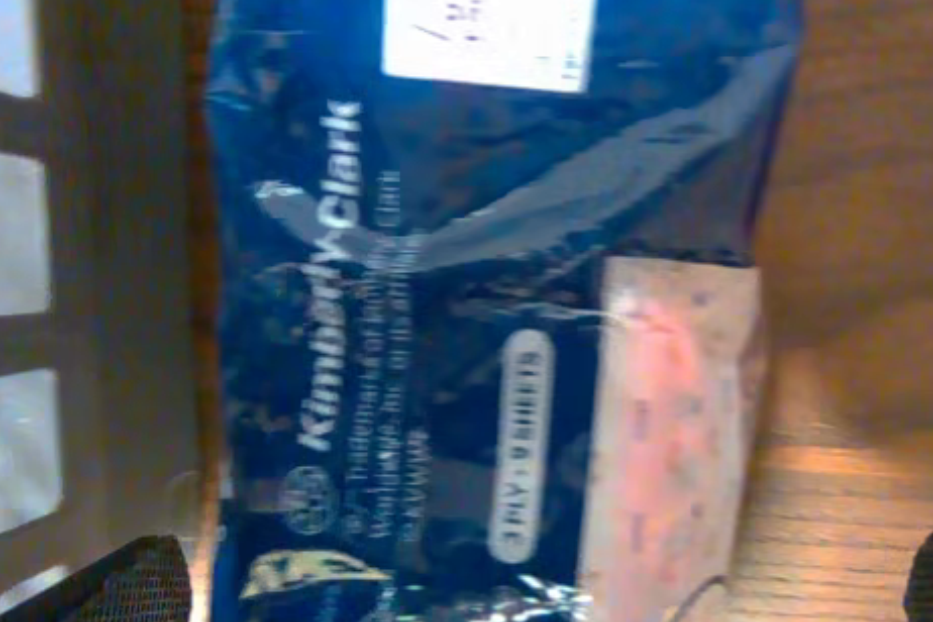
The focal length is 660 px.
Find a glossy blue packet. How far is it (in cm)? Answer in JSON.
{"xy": [495, 146], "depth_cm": 7.2}
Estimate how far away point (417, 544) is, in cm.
7.4
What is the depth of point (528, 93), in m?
0.07
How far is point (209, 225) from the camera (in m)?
0.16
